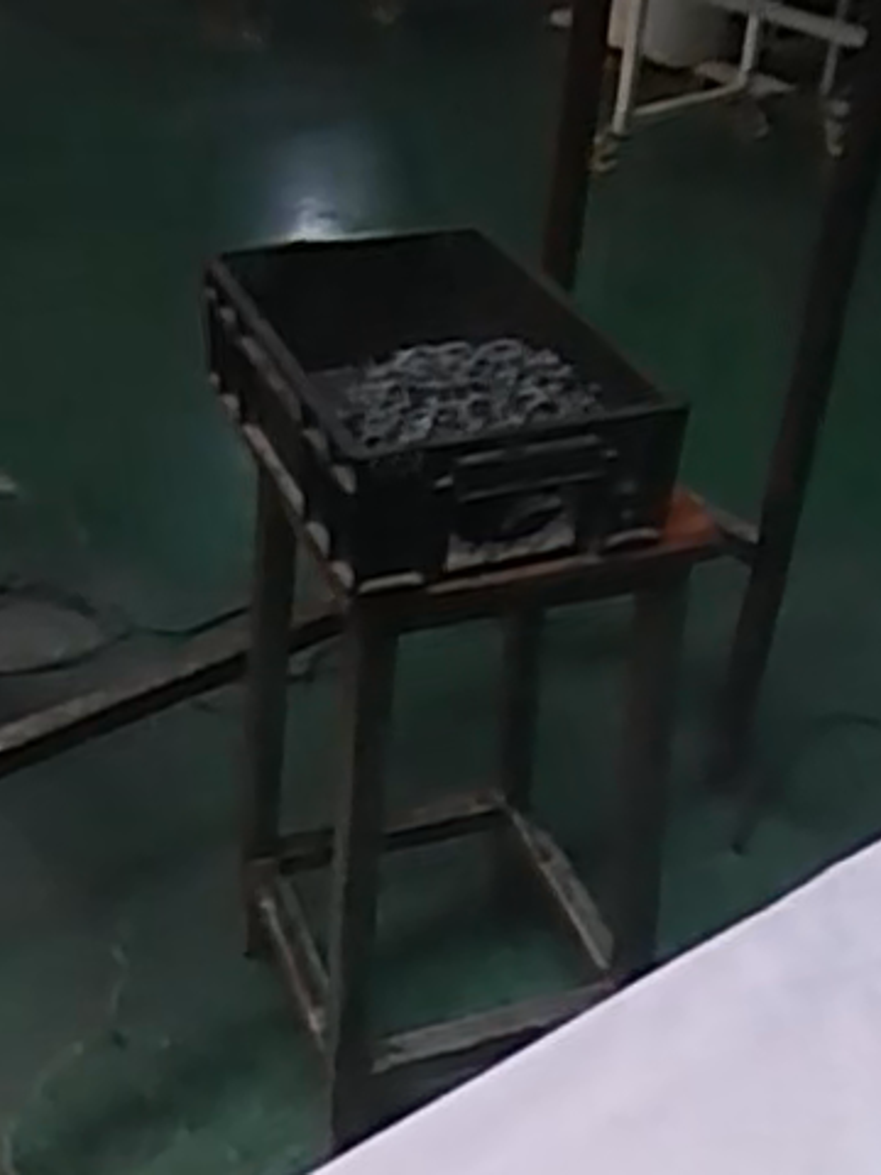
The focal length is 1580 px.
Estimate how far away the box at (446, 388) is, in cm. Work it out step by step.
Endpoints: (228, 409), (689, 412)
True span ≈ 34.3 cm
Span in the image = √((689 - 228)² + (412 - 409)²) = 461 px
Depth = focal length × true span / span in the image = 1580 × 34.3 / 461 = 117.6 cm
